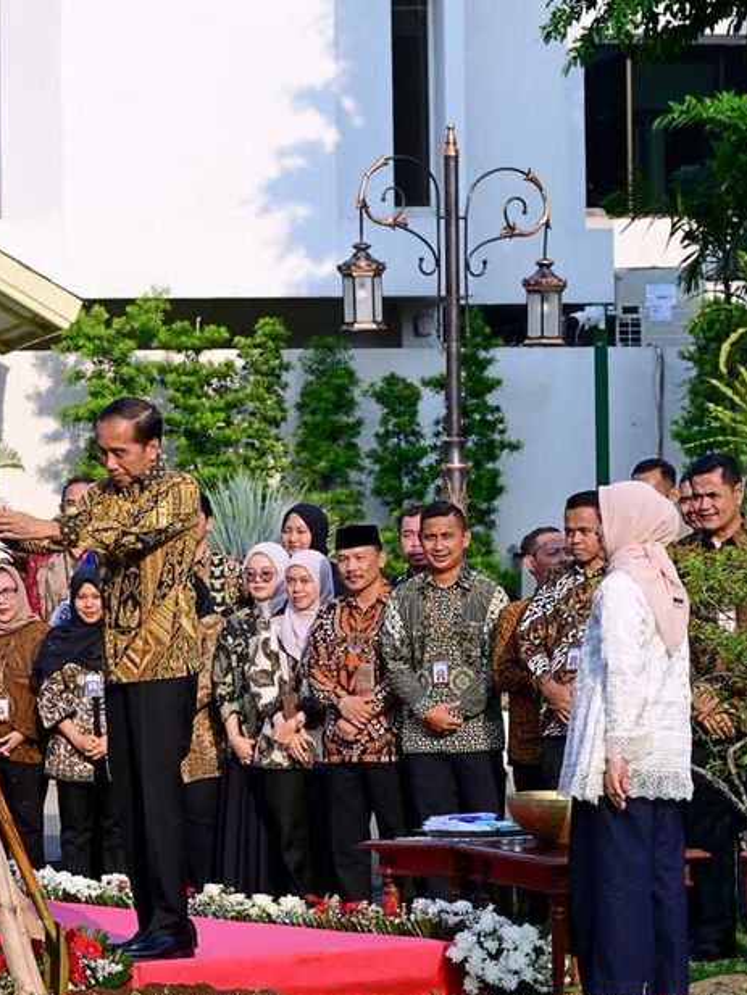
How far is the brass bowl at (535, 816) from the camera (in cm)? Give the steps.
Edge pixels: (508, 814), (570, 814)
Real span ≈ 24.9 cm
Apparent span = 570 − 508 = 62 px
Focal length ≈ 2550 px
Depth = focal length × real span / apparent span = 2550 × 24.9 / 62 = 1024.1 cm
